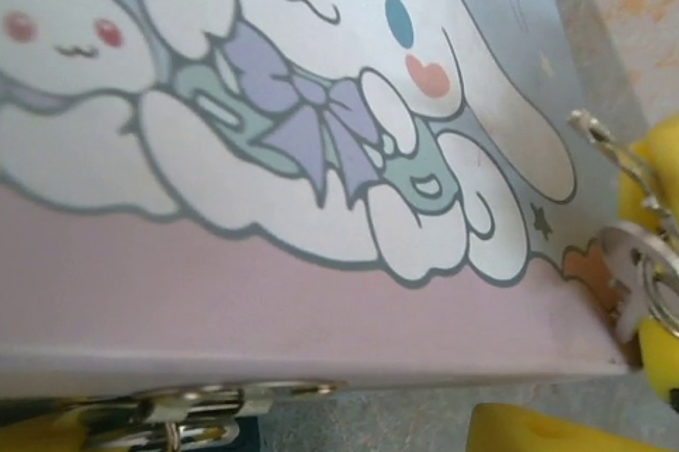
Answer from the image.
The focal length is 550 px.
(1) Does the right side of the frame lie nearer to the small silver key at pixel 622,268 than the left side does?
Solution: Yes
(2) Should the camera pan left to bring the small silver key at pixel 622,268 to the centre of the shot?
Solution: No
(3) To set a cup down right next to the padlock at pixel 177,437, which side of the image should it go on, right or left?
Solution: Left
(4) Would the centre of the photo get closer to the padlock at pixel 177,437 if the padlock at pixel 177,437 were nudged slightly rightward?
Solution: Yes
